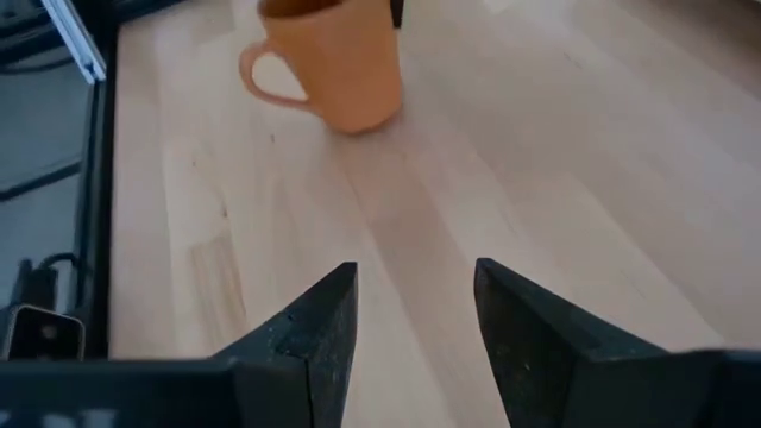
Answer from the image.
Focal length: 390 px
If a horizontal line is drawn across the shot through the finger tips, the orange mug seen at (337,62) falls above it.
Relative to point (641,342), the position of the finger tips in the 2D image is higher.
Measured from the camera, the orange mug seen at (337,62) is 0.251 meters away.
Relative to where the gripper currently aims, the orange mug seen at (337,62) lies 0.038 meters left and 0.060 meters up.
